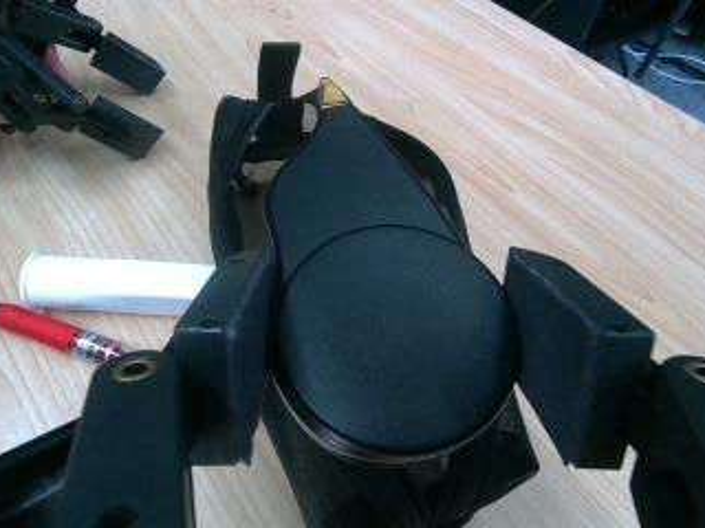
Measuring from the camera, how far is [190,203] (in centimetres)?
26.7

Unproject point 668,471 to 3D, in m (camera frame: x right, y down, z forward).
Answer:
(0.041, 0.027, 0.063)

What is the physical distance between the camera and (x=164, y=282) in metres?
0.210

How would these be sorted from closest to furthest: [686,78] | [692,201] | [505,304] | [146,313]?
[505,304], [146,313], [692,201], [686,78]

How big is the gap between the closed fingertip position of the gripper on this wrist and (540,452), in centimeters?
13.6

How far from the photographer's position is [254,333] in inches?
3.18

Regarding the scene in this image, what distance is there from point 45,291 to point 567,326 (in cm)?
20.9

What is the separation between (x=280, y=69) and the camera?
22.5 centimetres

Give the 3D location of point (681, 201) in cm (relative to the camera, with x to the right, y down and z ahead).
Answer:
(21.2, -4.0, 31.2)

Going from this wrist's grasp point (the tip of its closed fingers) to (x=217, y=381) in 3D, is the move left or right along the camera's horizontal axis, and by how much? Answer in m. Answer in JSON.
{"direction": "left", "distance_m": 0.026}

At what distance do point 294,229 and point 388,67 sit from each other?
296 millimetres

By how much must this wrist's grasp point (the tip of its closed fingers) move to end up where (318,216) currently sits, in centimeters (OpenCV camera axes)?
(-1.5, -1.9, 1.2)

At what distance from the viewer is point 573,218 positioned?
0.291 metres

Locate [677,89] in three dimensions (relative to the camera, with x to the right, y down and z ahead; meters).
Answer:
(1.055, -0.569, 1.570)

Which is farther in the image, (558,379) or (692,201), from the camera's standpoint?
(692,201)

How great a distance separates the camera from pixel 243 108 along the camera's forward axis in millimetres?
217

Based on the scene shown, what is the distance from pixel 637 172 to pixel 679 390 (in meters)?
0.312

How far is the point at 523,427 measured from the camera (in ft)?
0.470

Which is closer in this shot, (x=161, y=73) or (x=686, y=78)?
(x=161, y=73)

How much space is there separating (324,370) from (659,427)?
5.0 centimetres

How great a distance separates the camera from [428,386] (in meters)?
0.084

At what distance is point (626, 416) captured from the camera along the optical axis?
2.87 inches

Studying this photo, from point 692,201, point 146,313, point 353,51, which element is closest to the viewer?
point 146,313

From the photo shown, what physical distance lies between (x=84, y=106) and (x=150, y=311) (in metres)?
0.117

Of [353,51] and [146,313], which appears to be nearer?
[146,313]

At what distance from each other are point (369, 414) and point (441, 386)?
1.4cm

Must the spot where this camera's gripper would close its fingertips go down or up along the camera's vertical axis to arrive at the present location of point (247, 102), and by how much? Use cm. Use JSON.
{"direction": "up", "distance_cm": 8.3}
